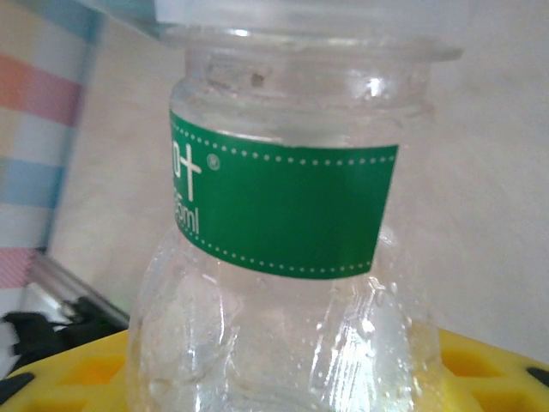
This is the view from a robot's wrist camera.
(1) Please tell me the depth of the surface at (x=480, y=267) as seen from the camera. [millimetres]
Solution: roughly 263 mm
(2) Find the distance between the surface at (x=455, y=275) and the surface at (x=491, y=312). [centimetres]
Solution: roughly 3.6 cm
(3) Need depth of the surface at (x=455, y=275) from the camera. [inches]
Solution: roughly 10.7 in
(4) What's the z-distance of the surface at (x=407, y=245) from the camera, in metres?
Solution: roughly 0.295 m
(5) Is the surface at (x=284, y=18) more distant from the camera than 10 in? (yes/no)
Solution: no
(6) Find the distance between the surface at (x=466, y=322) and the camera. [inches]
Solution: roughly 10.4 in
